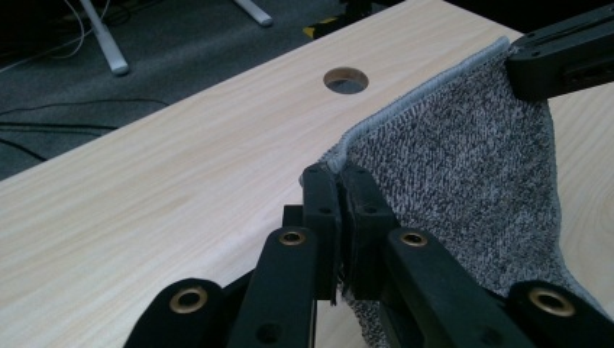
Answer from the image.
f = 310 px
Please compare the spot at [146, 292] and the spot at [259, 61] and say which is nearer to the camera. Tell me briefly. The closer one is the spot at [146, 292].
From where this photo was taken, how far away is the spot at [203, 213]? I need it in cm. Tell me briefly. I'd estimate 24.6 cm.
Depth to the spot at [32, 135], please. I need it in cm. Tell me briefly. About 123.5 cm from the camera.
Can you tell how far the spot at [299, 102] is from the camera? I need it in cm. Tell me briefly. Estimated at 32.8 cm.
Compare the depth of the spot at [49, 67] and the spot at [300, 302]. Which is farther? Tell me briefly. I'd go with the spot at [49, 67].
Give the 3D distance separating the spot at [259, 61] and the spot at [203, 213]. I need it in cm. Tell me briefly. ~141.9 cm
